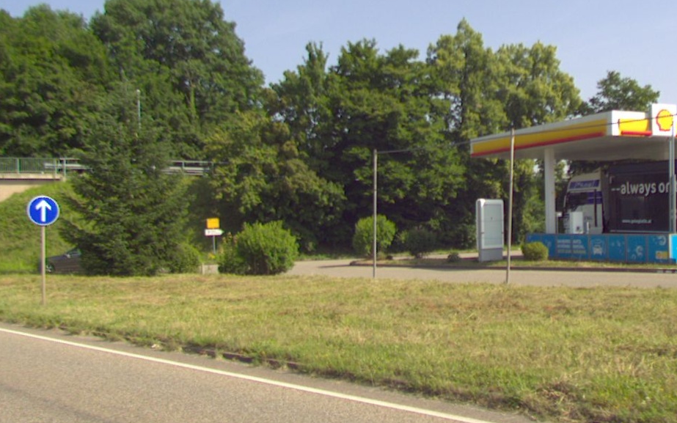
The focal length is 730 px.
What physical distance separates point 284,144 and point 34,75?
25.8m

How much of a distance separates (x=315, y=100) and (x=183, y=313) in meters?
35.4

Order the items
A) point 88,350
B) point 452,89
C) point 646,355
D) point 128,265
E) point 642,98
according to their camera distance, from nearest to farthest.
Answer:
point 646,355 → point 88,350 → point 128,265 → point 452,89 → point 642,98

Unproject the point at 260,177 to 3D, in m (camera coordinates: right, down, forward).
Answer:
(-4.79, -2.07, 47.27)

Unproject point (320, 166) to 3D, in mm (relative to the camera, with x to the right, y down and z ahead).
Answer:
(-1056, -2775, 47811)

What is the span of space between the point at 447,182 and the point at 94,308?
33376 millimetres

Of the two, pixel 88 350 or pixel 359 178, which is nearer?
pixel 88 350

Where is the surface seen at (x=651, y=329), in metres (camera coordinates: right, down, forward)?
(4.05, 1.49, 9.07)

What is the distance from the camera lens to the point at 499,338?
361 inches

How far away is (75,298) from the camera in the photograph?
1841 centimetres

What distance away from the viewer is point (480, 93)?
51.3 meters

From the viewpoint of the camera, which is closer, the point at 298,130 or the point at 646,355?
the point at 646,355

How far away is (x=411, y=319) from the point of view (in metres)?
11.6

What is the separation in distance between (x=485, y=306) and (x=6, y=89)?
55.5m

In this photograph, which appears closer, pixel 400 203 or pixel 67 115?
pixel 400 203

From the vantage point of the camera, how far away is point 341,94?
46.9 m

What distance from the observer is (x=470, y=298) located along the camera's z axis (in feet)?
48.7

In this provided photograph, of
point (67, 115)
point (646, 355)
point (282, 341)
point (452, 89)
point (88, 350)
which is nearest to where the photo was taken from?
point (646, 355)

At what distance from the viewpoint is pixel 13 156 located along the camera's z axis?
6368 cm

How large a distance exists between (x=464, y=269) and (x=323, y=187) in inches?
719

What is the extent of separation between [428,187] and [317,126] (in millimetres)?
10361

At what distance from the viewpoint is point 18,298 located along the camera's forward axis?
64.0 ft

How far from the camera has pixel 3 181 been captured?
169ft
